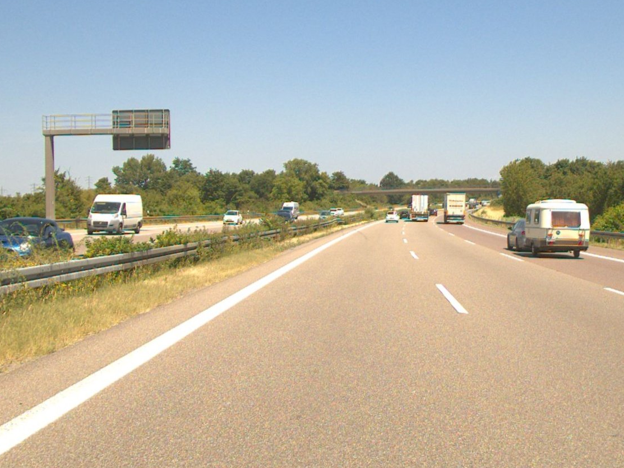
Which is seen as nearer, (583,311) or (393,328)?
(393,328)

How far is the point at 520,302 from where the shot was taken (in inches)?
624

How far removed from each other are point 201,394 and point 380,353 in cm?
271

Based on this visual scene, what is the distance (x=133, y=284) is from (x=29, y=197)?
62.3 m

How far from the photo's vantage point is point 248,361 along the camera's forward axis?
9.49m

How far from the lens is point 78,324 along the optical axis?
39.4 ft

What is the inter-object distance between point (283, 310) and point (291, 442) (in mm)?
8348

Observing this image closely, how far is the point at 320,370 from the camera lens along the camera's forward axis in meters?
8.96

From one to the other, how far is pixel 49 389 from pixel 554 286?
13.9 meters

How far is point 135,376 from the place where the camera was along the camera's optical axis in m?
8.61

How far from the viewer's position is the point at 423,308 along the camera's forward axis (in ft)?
48.5

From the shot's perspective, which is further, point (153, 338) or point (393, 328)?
point (393, 328)

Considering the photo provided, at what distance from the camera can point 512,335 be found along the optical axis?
37.9ft

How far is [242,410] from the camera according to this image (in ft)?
23.4

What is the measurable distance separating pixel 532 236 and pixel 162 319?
2501 centimetres

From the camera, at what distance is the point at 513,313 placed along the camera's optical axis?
14159 mm

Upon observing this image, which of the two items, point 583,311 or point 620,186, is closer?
point 583,311

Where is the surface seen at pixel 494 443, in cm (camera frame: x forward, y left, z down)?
(612, -124, 136)

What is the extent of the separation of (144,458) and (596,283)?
1672 cm

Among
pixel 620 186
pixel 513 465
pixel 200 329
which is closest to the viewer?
pixel 513 465

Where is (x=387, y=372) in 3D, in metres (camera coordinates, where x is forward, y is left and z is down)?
(8.82, -0.74, 1.29)

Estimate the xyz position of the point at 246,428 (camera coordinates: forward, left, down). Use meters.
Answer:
(6.53, 0.46, 1.32)

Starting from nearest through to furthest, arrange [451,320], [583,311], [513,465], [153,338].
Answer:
[513,465]
[153,338]
[451,320]
[583,311]
